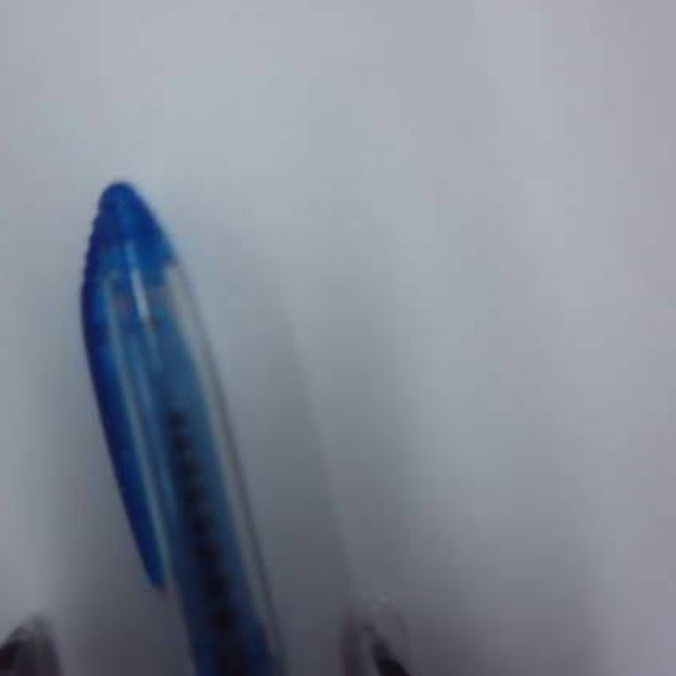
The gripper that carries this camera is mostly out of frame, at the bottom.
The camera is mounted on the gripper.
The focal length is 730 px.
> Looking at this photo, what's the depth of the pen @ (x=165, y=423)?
0.104m
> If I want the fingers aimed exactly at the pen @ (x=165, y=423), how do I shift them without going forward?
0.004m to the left, then 0.020m up
